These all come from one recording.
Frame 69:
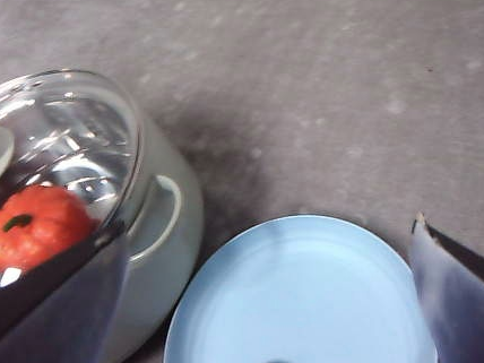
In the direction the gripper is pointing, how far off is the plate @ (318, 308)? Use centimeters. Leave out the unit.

20.9

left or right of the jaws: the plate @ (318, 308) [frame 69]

right

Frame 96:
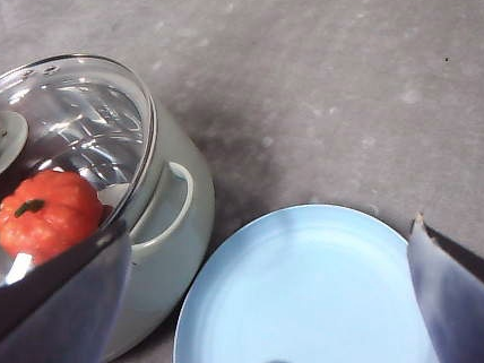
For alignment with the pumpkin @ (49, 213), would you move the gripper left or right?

left

